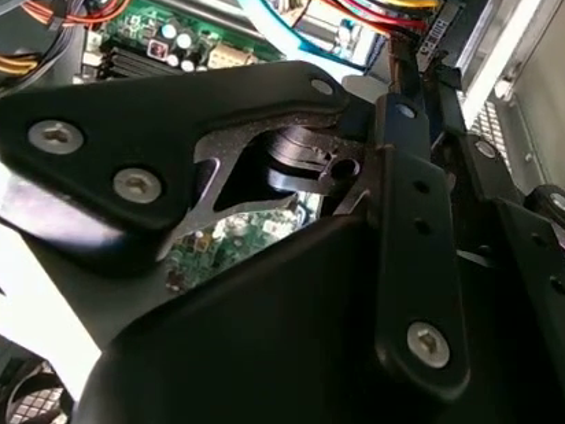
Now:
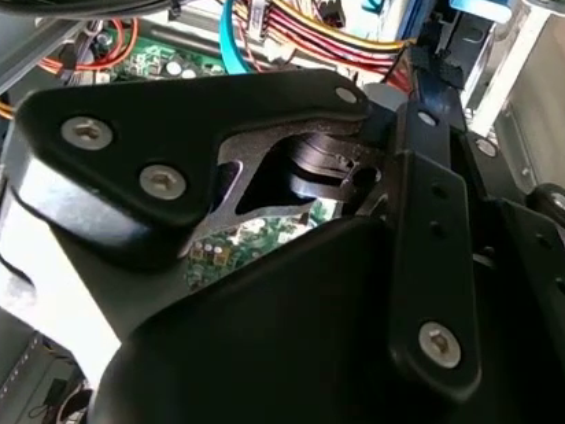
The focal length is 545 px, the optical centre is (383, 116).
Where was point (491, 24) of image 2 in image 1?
out of view
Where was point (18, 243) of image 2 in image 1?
on the gripper
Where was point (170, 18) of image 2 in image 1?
out of view
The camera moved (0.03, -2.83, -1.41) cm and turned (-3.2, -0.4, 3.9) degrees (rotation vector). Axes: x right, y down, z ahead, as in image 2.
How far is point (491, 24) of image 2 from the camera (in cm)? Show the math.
Match in image 1: out of view, so can't triangulate
Estimated depth ≈ 16.1 cm
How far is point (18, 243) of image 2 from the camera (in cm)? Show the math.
Match in image 1: it moves with the camera, so can't triangulate
Estimated depth ≈ 7.4 cm
